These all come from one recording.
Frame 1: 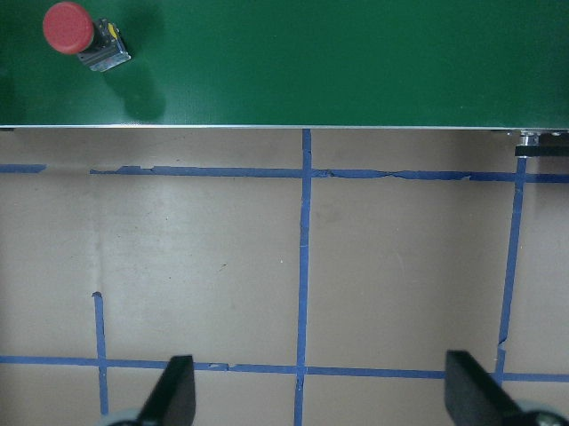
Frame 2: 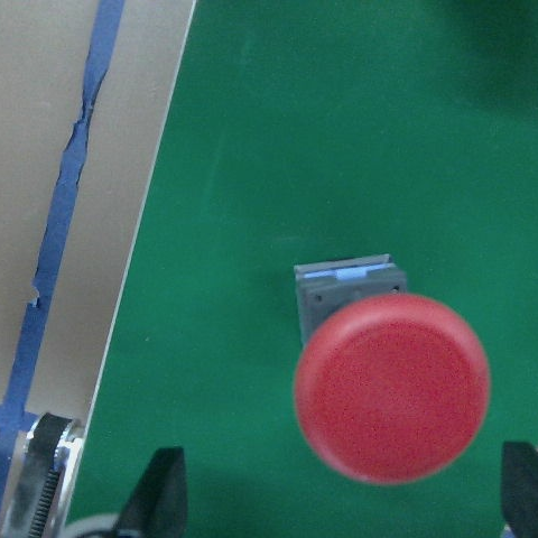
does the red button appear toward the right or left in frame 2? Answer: right
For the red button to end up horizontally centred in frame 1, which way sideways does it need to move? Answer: right
